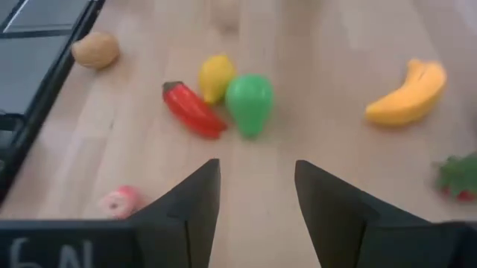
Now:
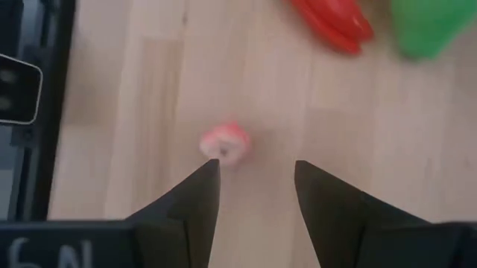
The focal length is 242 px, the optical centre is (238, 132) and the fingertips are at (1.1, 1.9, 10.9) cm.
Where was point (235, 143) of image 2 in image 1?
[123, 198]
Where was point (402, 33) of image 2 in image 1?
[240, 122]
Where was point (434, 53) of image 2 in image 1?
[259, 130]
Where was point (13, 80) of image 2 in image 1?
out of view
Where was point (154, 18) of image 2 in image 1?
[92, 125]
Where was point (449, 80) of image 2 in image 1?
[274, 148]
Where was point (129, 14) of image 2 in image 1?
[77, 125]
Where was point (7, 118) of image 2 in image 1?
out of view
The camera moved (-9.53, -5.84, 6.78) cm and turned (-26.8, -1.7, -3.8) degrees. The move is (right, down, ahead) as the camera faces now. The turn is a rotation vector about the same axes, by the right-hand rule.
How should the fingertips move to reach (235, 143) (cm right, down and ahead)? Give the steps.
Same point in image 1: (123, 198)
Lens distortion: small
Without the rotation = (123, 198) rotated by (26.8, 1.7, 3.8) degrees = (132, 75)
Disparity in x = 132 - 235 = -103 px
Pixels from centre = 132 - 238 = -106 px
Depth = (focal length · move right - pixels from centre · move ahead) / disparity = (242 · (-9.53) - (-106) · 6.78) / (-103) = (-2306.26 - (-718.68)) / (-103) = -1587.58 / (-103) = 15.4 cm
Right of the camera = (x - centre x) · depth / focal length = (235 - 238) · 15.4 / 242 = -0.2 cm
Down from the camera = (y - centre y) · depth / focal length = (143 - 132) · 15.4 / 242 = 0.7 cm
From the fingertips = (right, down, depth) - fingertips = (-0.2, 0.7, 15.4) - (1.1, 1.9, 10.9) = (-1.3, -1.2, 4.5) cm
Between the fingers? no
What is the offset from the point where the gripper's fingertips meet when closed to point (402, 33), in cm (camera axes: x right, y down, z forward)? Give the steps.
Same point in image 1: (240, 122)
Lens distortion: small
Without the rotation = (240, 122) rotated by (26.8, 1.7, 3.8) degrees = (253, -3)
Disparity in x = 253 - 402 = -149 px
Pixels from centre = 253 - 238 = 15 px
Depth = (focal length · move right - pixels from centre · move ahead) / disparity = (242 · (-9.53) - 15 · 6.78) / (-149) = (-2306.26 - 101.7) / (-149) = -2407.96 / (-149) = 16.2 cm
Right of the camera = (x - centre x) · depth / focal length = (402 - 238) · 16.2 / 242 = 11.0 cm
Down from the camera = (y - centre y) · depth / focal length = (33 - 132) · 16.2 / 242 = -6.6 cm
From the fingertips = (right, down, depth) - fingertips = (11.0, -6.6, 16.2) - (1.1, 1.9, 10.9) = (9.9, -8.5, 5.3) cm
Between the fingers? no
